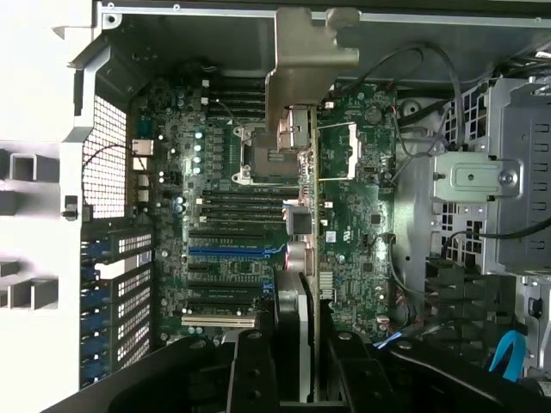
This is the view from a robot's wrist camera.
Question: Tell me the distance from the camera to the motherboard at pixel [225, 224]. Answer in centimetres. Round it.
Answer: approximately 40 centimeters

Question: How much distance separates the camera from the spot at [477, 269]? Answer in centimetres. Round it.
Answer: approximately 34 centimeters

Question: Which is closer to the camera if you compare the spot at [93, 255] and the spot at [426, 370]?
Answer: the spot at [426, 370]

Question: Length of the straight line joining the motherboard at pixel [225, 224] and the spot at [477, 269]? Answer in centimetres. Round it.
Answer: approximately 28 centimeters

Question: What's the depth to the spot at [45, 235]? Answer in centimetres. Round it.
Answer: approximately 42 centimeters

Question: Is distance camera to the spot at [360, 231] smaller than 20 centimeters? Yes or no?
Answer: no

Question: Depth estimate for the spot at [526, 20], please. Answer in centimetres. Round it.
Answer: approximately 27 centimeters

